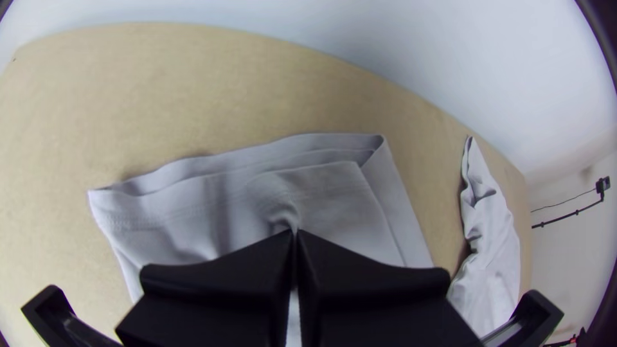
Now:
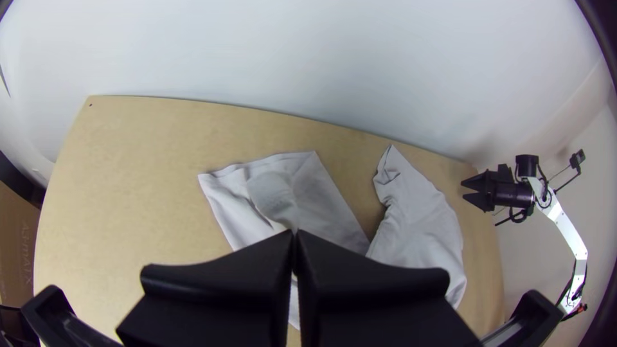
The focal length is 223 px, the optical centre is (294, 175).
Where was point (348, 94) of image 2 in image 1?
[436, 38]
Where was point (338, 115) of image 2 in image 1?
[408, 72]
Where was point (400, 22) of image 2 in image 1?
out of view
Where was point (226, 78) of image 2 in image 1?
out of view
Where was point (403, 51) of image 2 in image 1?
out of view
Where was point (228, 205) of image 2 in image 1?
hidden
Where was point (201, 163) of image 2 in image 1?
[113, 153]
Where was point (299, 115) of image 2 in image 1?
[343, 60]
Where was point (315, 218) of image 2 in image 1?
hidden
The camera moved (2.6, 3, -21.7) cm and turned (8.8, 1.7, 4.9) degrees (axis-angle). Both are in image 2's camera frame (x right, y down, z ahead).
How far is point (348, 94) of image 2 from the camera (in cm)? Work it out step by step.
Same point in image 1: (436, 38)
Lens distortion: too large to triangulate
Estimated depth ≈ 40.6 cm
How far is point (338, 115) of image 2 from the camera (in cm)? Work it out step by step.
Same point in image 1: (408, 72)
Lens distortion: too large to triangulate
Estimated depth ≈ 45.9 cm
